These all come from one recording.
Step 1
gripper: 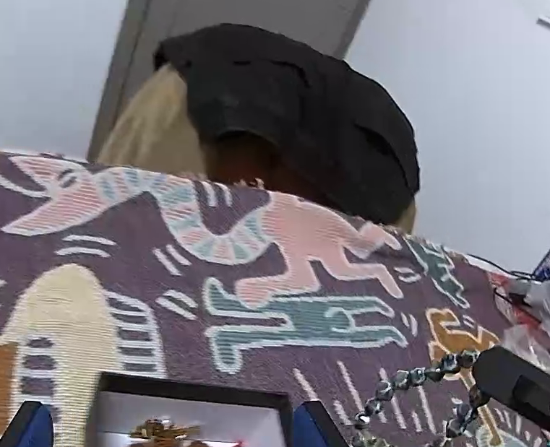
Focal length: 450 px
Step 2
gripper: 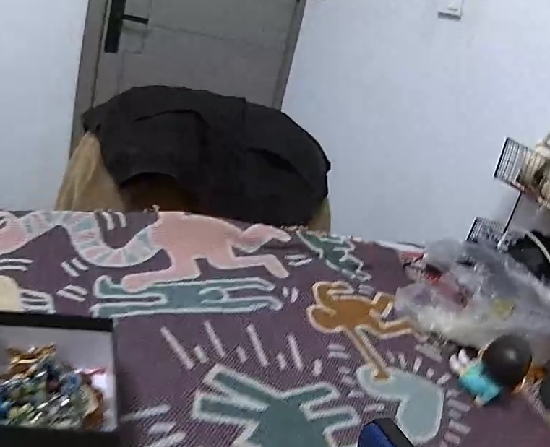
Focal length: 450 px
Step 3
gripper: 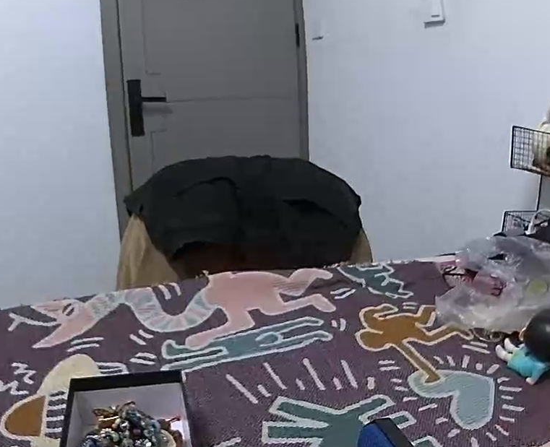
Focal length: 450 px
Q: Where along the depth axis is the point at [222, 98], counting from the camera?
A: 1847 mm
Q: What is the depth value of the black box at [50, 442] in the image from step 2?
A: 214 mm
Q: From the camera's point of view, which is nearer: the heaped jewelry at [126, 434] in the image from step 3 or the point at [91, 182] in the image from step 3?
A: the heaped jewelry at [126, 434] in the image from step 3
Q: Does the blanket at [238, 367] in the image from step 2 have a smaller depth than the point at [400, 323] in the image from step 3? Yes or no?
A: yes
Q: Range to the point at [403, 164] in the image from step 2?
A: 1335 mm
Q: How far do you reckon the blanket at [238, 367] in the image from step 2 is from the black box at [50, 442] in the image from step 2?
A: 212 mm
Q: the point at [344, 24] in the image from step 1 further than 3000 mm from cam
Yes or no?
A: no
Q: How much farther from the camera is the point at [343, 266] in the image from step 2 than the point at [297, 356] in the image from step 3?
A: 155 mm
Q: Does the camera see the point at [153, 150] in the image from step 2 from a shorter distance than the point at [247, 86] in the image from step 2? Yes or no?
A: yes
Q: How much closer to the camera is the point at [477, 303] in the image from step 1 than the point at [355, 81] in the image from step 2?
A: 939 mm
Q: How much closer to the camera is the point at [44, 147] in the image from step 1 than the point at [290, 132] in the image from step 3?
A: 479 mm
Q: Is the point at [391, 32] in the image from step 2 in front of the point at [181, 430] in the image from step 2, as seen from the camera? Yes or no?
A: no
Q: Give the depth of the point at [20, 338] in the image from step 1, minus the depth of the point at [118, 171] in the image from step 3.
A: -1493 mm
